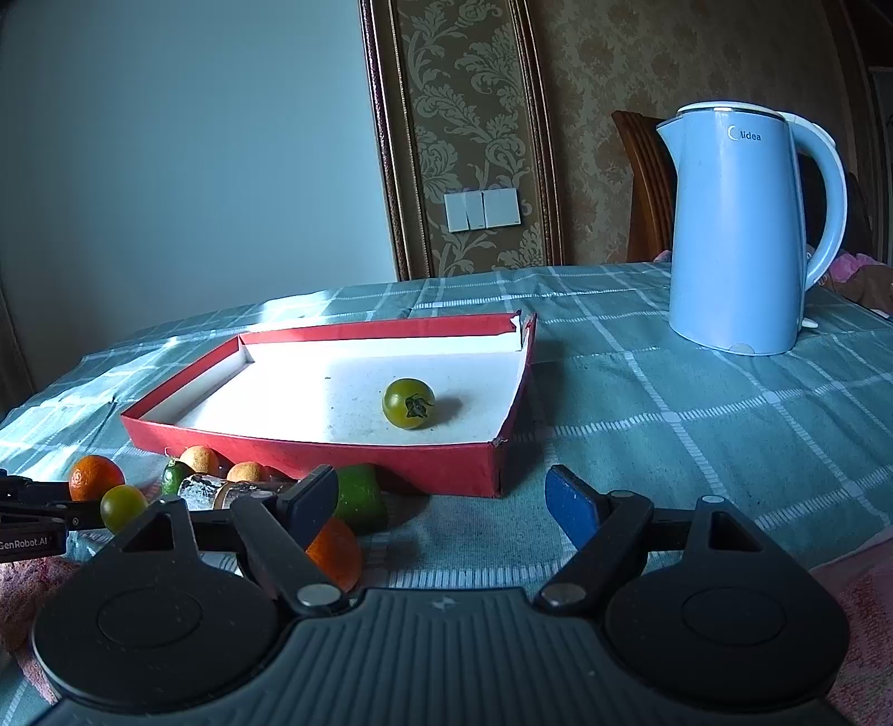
Q: On a mirror-reversed display of this view, which side of the blue electric kettle seen at (742, 276) would the green tomato seen at (407, 404) show up on, left or right?
A: right
Q: With only leftward moves allowed in the camera's view, which of the green tomato seen at (407, 404) or the blue electric kettle seen at (742, 276) should be moved to close the gap between them?
A: the blue electric kettle
